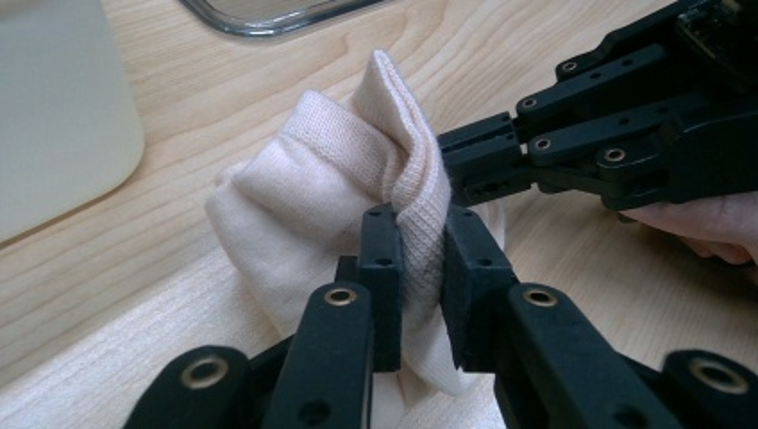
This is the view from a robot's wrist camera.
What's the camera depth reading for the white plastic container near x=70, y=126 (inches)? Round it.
4 in
